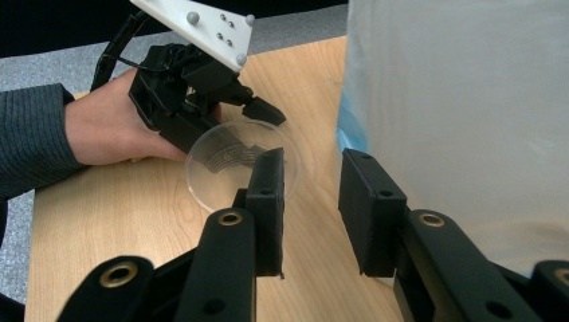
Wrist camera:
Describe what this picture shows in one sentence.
Two black gripper jaws reach over a light wooden table where a person's hand, fitted with a black device topped by a white plate, is beside a clear round container, with a large whitish translucent object on the right.
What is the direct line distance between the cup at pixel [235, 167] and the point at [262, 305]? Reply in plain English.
Going straight from the cup at pixel [235, 167] to the point at [262, 305] covers 10.5 centimeters.
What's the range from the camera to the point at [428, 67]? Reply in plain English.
In camera coordinates, the point at [428, 67] has a depth of 8.6 centimeters.
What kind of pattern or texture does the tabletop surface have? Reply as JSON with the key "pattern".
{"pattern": "wood grain"}
